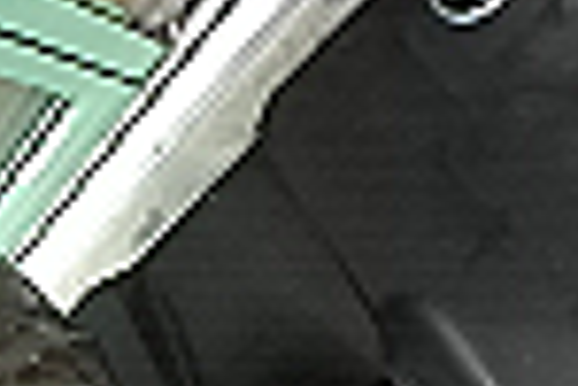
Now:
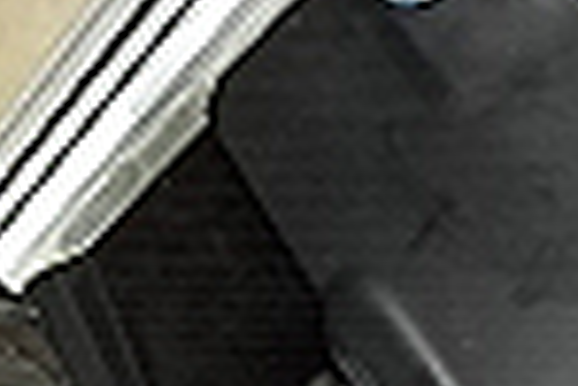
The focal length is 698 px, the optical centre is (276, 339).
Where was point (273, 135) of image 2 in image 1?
[325, 150]
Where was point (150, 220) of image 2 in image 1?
[199, 234]
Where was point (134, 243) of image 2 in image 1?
[185, 255]
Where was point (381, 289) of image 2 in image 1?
[435, 307]
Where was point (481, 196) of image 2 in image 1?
[537, 213]
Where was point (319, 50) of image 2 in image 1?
[371, 66]
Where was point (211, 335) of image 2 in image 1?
[264, 349]
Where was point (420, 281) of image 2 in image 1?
[474, 298]
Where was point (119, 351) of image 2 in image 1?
[172, 362]
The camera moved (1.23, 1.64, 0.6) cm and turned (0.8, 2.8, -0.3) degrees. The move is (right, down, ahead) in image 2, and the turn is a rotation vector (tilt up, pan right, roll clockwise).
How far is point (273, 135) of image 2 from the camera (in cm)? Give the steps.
Same point in image 1: (325, 150)
Lens distortion: small
Without the rotation = (325, 150) rotated by (-0.8, -2.8, 0.3) degrees = (292, 161)
Parallax in y = 161 - 135 = 26 px
Pixels from centre = 161 - 339 = -178 px
Depth = (focal length * move down - pixels from centre * move ahead) / parallax = (698 * 1.64 - (-178) * 0.6) / 26 = (1144.72 - (-106.8)) / 26 = 1251.52 / 26 = 48.1 cm
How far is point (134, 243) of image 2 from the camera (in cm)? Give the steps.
Same point in image 1: (185, 255)
Lens distortion: small
Without the rotation = (185, 255) rotated by (-0.8, -2.8, 0.3) degrees = (151, 264)
Parallax in y = 264 - 243 = 21 px
Pixels from centre = 264 - 339 = -75 px
Depth = (focal length * move down - pixels from centre * move ahead) / parallax = (698 * 1.64 - (-75) * 0.6) / 21 = (1144.72 - (-45)) / 21 = 1189.72 / 21 = 56.7 cm
